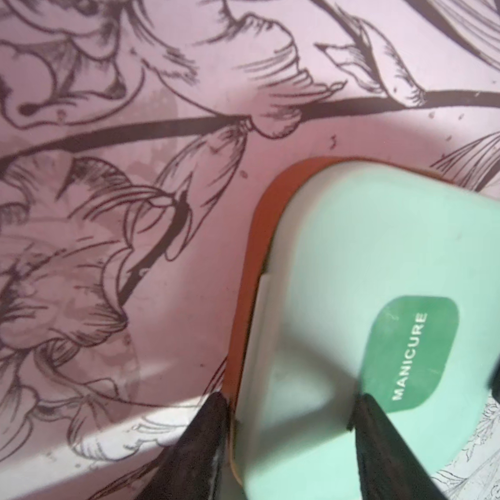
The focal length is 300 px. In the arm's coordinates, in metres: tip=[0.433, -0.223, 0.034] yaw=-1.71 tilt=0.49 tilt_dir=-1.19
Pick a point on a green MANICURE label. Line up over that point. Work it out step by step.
Green MANICURE label: at (413, 329)
Spot straight below the gripper: (292, 410)
Offset right in the image ≈ 0.038 m
Offset up in the image ≈ 0.024 m
Image right, in the arm's axes = (cos(yaw), sin(yaw)) = (cos(-1.71), sin(-1.71)) = (-0.139, -0.990)
Image up, in the arm's axes = (-sin(yaw), cos(yaw)) = (0.990, -0.139)
Move = offset right × image right + offset up × image up = 0.038 × (-0.139, -0.990) + 0.024 × (0.990, -0.139) = (0.018, -0.041) m
Target = tip + move = (0.433, -0.223) + (0.018, -0.041) = (0.451, -0.264) m
Length of the move = √(0.018² + (-0.041)²) = 0.045 m
Lined up before moving (within 0.02 m)? 0.045 ≥ 0.02, so no
